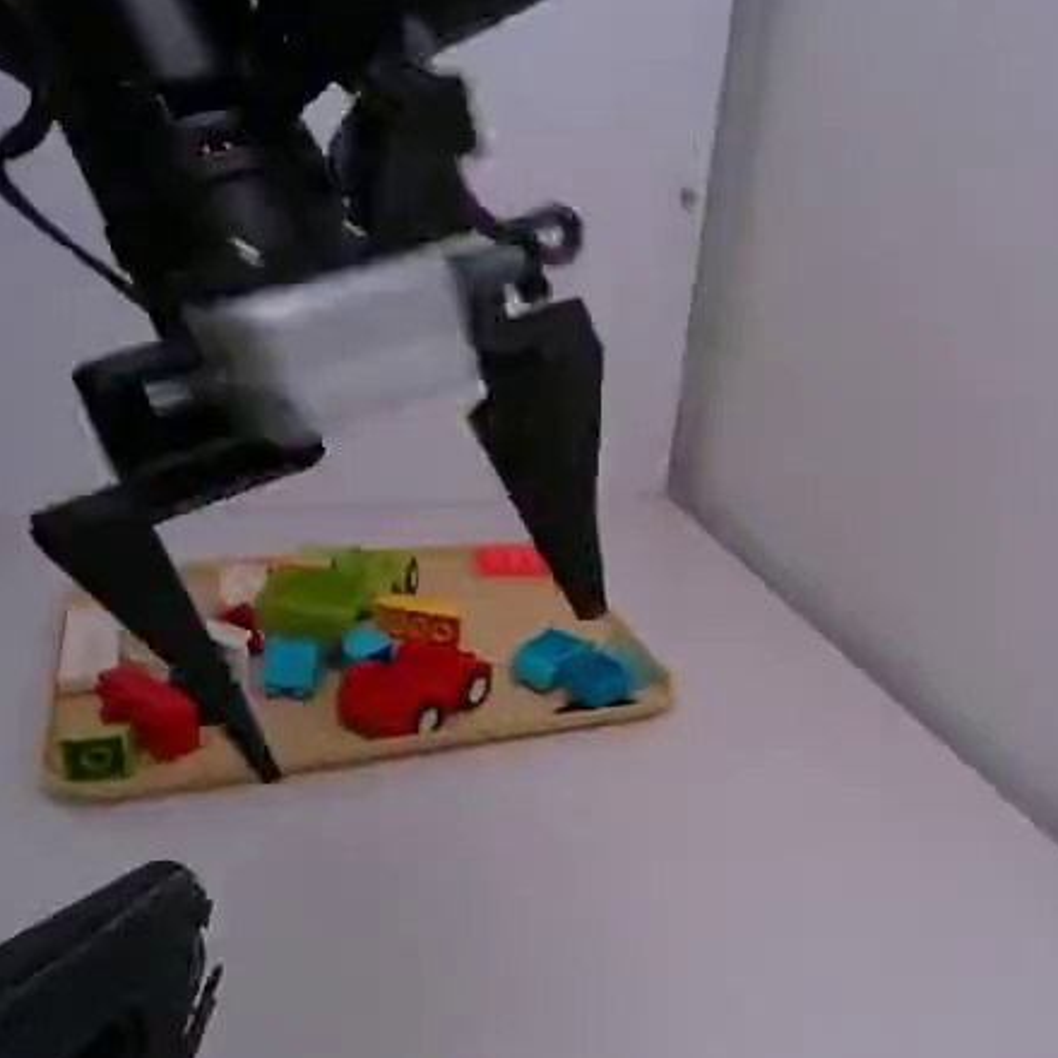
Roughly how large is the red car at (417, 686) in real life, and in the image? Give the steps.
Actual size: about 9.6 cm
Edges: (338, 695), (491, 678)
Apparent size = sqrt((491 - 338)^2 + (695 - 678)^2) = 154 px
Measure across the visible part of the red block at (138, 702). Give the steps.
Actual size: about 7.0 cm
Edges: (101, 675), (198, 746)
Apparent size = sqrt((198 - 101)^2 + (746 - 675)^2) = 120 px
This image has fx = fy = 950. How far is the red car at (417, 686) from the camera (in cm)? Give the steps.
Distance = focal length * actual size / apparent size = 950 * 9.6 / 154 = 59.2 cm
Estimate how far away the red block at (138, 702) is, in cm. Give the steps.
Distance = focal length * actual size / apparent size = 950 * 7.0 / 120 = 55.4 cm
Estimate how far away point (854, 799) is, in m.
0.58
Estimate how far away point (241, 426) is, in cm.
24.1
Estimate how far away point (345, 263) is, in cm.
16.6
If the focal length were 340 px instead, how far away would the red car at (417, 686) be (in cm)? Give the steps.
Distance = focal length * actual size / apparent size = 340 * 9.6 / 154 = 21.2 cm
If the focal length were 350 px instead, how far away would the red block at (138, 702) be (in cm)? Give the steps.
Distance = focal length * actual size / apparent size = 350 * 7.0 / 120 = 20.4 cm
